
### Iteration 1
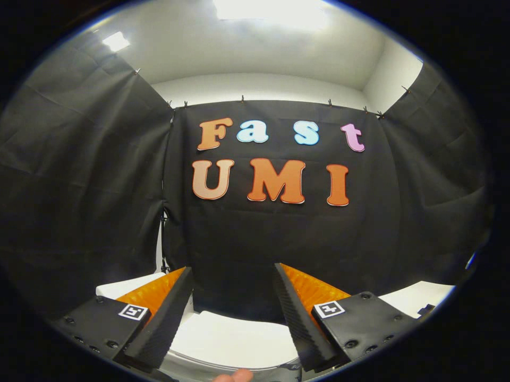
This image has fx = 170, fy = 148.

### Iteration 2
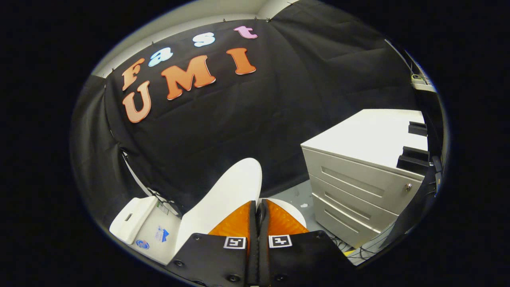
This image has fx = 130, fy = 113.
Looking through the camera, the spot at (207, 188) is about 1.1 m away.
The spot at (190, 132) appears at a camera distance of 0.9 m.
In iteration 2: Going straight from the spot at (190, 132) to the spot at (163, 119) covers 0.3 m.

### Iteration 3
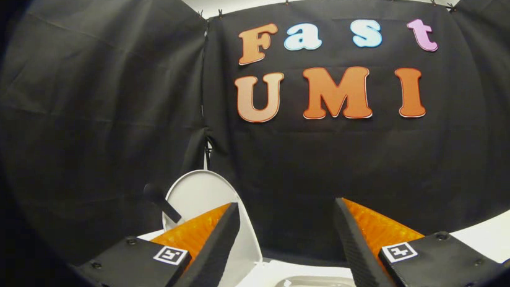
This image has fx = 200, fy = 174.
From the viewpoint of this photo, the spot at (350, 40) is 1.0 m away.
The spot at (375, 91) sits 1.0 m from the camera.
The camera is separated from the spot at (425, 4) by 0.7 m.
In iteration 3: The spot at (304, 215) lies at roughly 1.2 m from the camera.
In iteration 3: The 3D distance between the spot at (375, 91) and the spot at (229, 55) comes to 1.1 m.
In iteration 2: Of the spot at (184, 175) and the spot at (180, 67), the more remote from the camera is the spot at (184, 175).
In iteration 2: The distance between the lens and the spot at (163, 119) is 0.8 m.
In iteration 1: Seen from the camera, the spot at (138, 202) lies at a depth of 1.1 m.
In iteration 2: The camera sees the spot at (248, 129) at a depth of 1.0 m.
